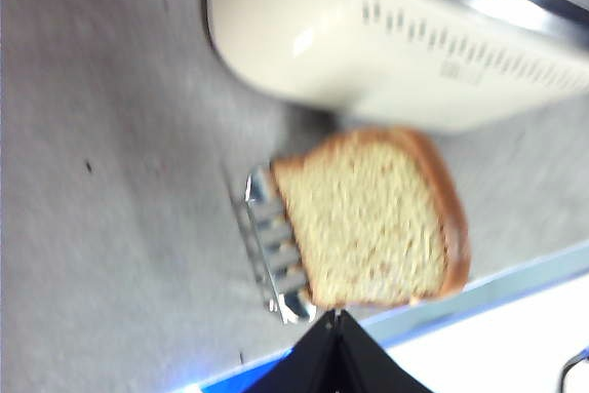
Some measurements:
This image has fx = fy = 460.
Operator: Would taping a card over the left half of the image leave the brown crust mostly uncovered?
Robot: Yes
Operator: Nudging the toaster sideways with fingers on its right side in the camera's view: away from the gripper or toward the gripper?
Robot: Toward the gripper
